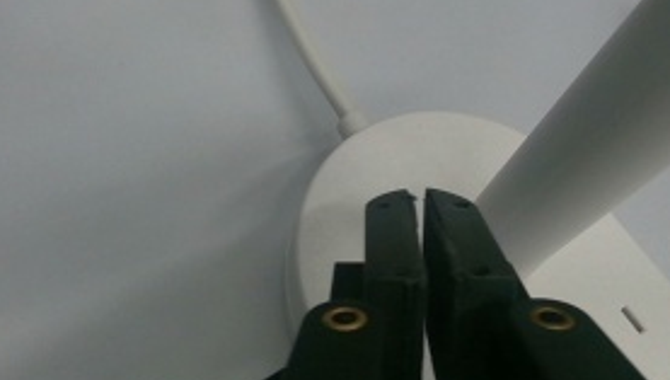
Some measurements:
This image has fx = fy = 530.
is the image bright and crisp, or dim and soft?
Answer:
It's fairly dim and a bit soft.
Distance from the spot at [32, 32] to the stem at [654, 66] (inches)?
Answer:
About 7.5 inches.
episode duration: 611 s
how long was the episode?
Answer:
The episode lasted 611 s.
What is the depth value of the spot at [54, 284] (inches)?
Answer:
About 5.7 inches.
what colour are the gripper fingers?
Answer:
The gripper fingers are black.
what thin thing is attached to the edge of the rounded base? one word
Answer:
Cable
